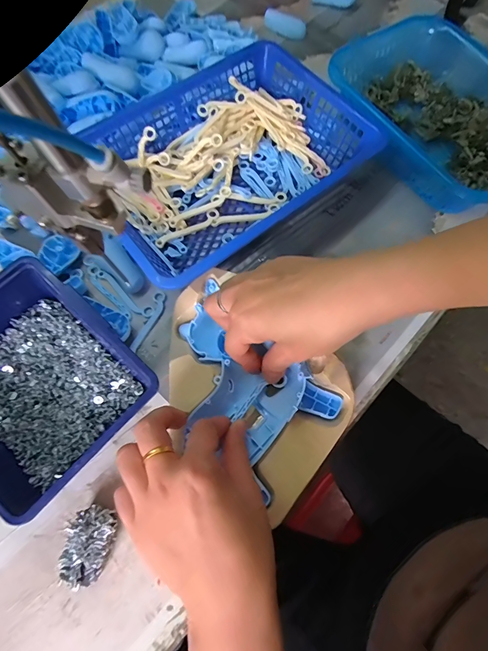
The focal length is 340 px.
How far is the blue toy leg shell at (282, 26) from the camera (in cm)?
50.9
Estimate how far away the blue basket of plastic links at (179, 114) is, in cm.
38.7
